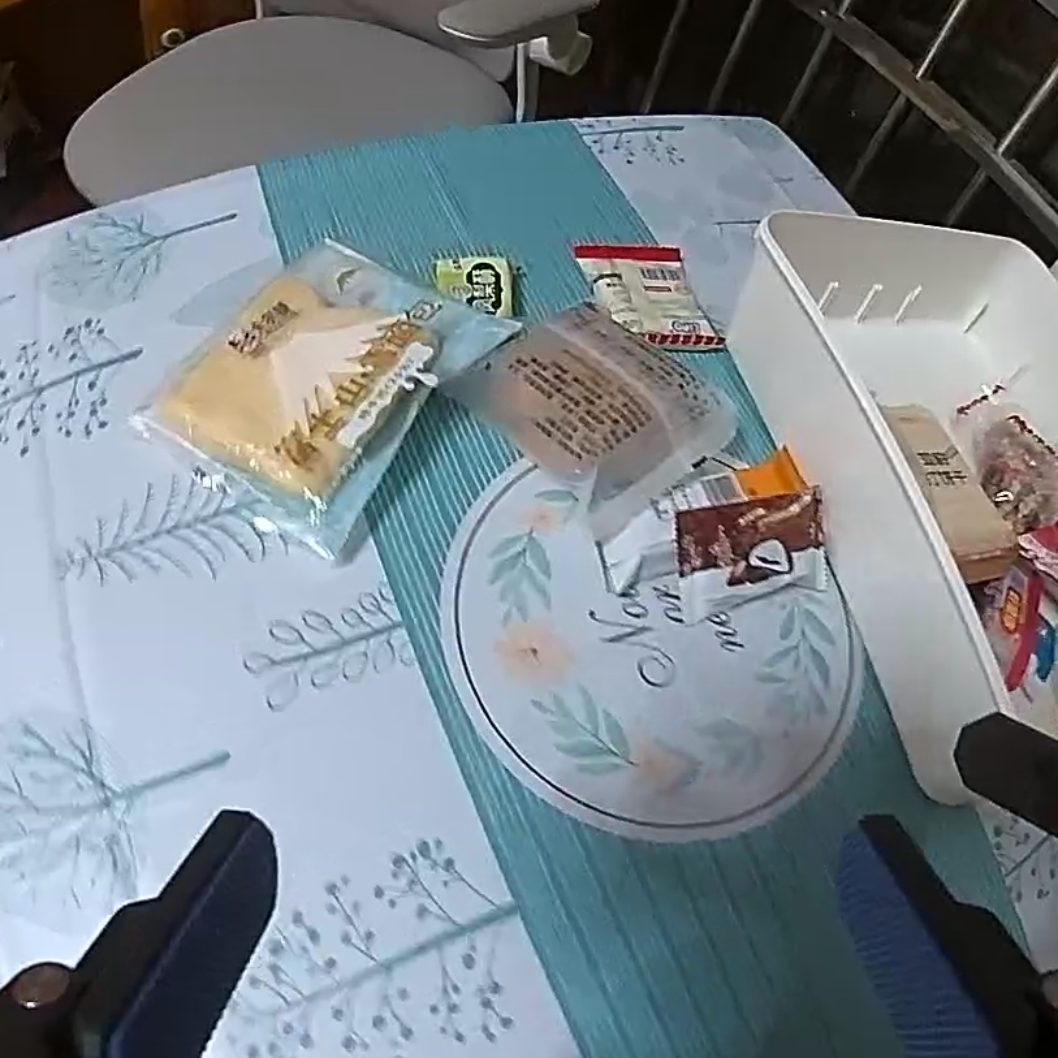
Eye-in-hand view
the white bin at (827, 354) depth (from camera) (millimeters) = 353
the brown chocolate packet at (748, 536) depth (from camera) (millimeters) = 365
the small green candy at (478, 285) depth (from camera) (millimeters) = 410
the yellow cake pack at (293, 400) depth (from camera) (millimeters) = 345
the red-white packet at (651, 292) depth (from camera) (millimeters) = 439
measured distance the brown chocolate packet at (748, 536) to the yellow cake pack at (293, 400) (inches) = 8.7
